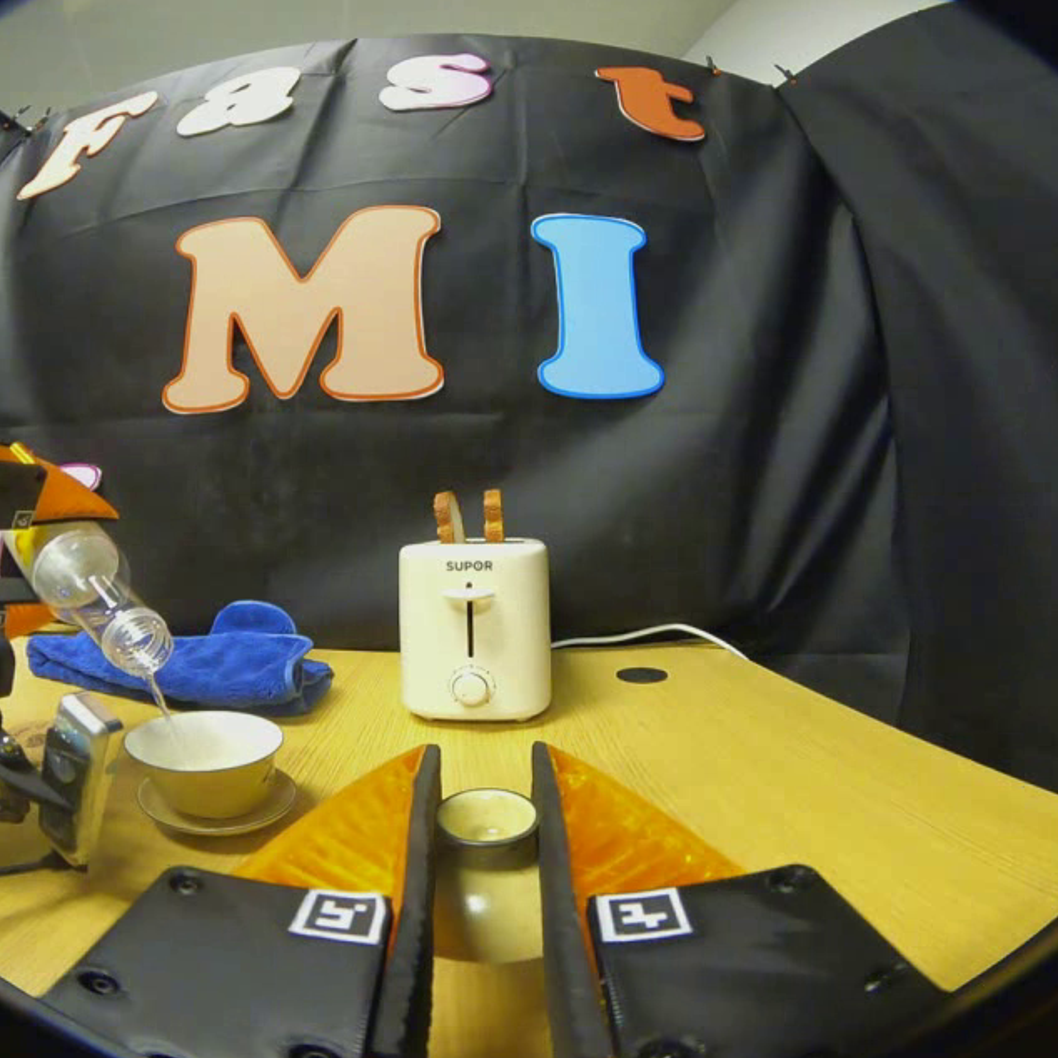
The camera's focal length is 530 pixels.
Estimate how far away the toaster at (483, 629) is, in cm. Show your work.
Physical span ~ 12.2 cm
Opposite edges: (399, 629), (548, 629)
Span in the image = 548 - 399 = 149 px
Depth = focal length * physical span / span in the image = 530 * 12.2 / 149 = 43.4 cm
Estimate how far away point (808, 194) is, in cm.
60.0
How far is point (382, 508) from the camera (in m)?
0.677
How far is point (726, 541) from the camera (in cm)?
63.1
